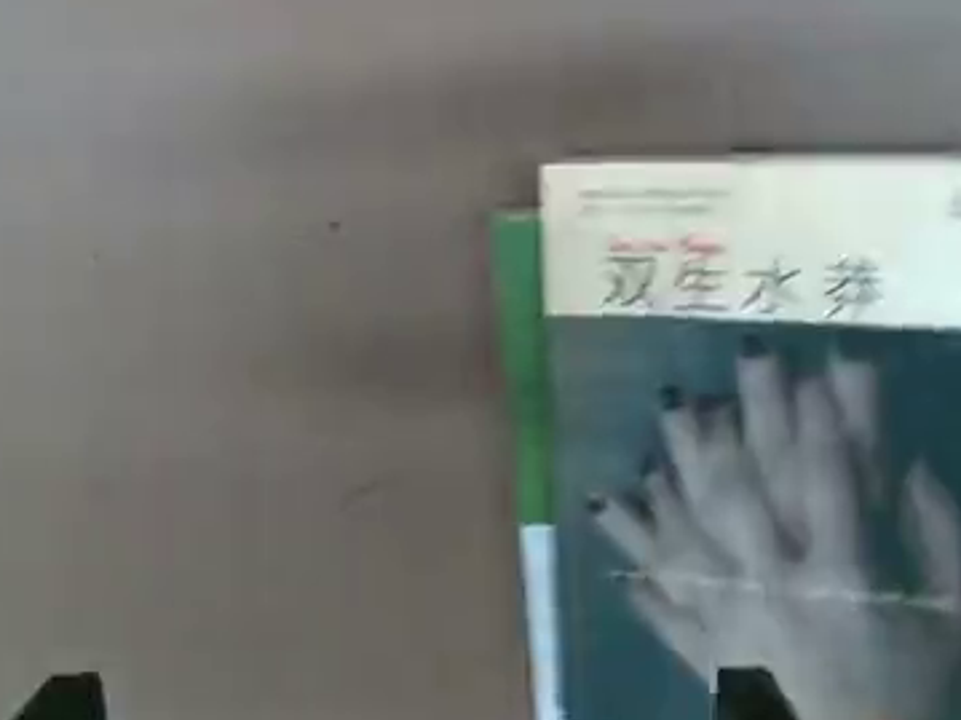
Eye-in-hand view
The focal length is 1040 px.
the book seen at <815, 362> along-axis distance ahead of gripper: 7.0 inches
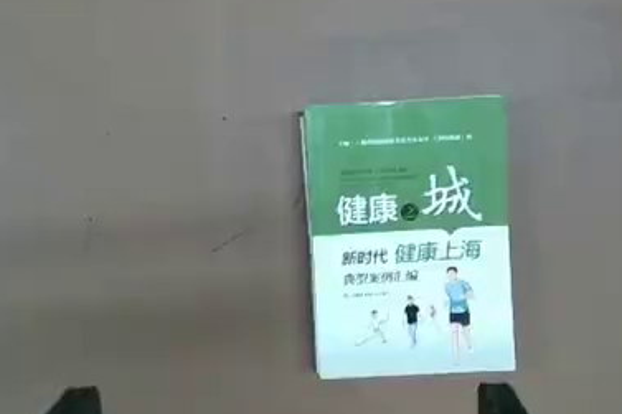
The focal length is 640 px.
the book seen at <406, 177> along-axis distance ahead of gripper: 15.8 inches
